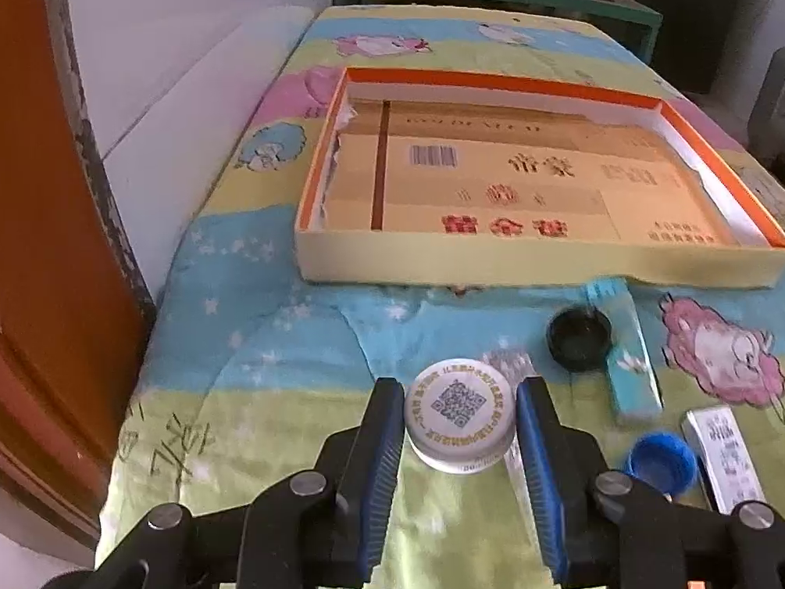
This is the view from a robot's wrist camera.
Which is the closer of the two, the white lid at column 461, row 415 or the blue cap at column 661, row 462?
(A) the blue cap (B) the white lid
B
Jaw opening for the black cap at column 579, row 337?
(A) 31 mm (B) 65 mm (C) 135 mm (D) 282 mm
A
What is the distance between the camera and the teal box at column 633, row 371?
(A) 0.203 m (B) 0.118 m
A
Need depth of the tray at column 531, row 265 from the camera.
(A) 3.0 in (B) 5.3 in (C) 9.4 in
C
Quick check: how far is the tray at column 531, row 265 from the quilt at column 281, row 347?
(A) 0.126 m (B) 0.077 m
A
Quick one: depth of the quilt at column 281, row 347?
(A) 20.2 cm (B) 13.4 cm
A
